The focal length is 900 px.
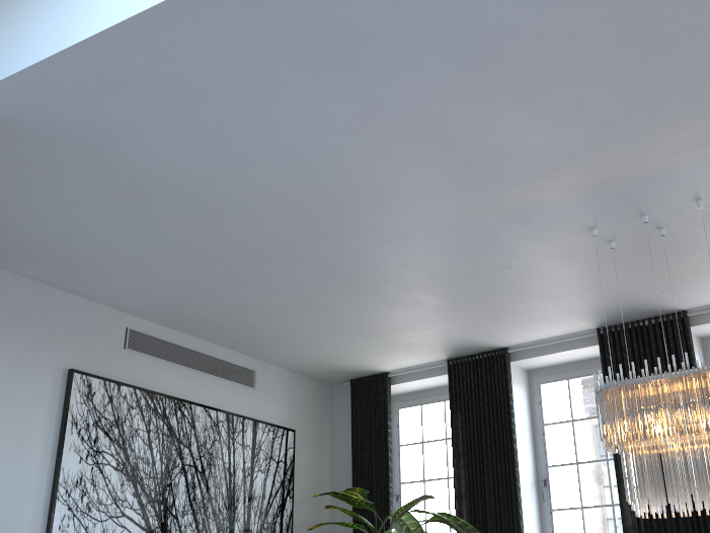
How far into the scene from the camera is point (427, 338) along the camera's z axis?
297 inches

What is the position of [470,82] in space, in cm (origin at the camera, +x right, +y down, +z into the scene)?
(51, -81, 391)

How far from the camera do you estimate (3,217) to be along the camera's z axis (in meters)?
5.24

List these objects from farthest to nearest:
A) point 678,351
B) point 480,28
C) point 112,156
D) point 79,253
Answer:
point 678,351 > point 79,253 > point 112,156 > point 480,28

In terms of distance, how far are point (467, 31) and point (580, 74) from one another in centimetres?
61

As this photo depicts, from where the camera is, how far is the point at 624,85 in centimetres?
394

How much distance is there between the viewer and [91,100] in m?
4.04

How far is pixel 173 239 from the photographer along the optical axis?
5.56 meters

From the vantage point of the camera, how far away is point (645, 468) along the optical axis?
4879 mm

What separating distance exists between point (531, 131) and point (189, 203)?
196 cm

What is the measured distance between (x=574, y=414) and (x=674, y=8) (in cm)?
486

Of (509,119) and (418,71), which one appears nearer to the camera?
(418,71)

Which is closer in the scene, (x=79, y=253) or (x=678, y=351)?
(x=79, y=253)

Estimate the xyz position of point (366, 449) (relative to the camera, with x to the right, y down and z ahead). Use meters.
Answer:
(0.10, 1.67, 8.44)

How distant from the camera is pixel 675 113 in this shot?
13.7 feet

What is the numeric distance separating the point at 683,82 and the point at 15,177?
339 cm

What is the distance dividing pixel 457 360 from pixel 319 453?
1.66 m

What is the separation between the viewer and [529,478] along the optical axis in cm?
765

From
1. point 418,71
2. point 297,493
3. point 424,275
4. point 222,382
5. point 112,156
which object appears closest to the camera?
point 418,71

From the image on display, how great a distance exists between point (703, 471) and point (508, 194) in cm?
172

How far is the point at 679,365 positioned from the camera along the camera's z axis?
22.4 ft

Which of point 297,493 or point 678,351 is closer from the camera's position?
point 678,351

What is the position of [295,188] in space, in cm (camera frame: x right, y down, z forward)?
(-33, -43, 490)
